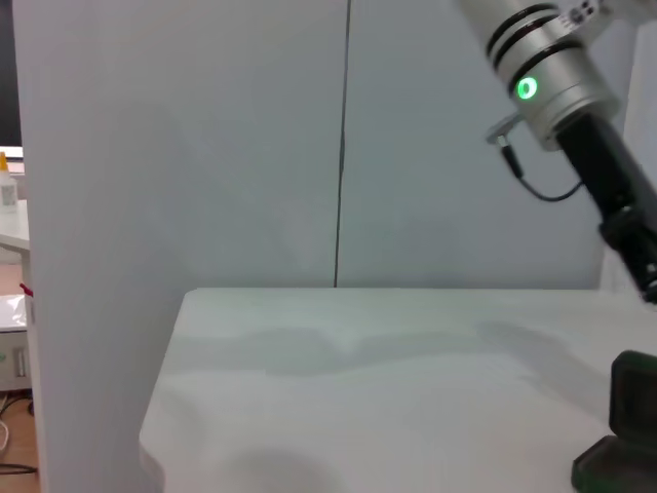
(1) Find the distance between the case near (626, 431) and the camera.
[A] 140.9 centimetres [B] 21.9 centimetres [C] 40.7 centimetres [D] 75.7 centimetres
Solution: C
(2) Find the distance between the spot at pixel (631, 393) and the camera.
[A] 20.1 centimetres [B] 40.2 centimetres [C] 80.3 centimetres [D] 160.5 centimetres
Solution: B
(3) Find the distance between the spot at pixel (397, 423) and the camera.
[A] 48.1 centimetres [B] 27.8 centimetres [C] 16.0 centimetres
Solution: A
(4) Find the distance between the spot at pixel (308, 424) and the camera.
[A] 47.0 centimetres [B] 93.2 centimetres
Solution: A
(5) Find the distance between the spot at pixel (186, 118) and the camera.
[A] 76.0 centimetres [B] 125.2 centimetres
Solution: A
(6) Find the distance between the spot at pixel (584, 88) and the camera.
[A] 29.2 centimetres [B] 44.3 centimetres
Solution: B
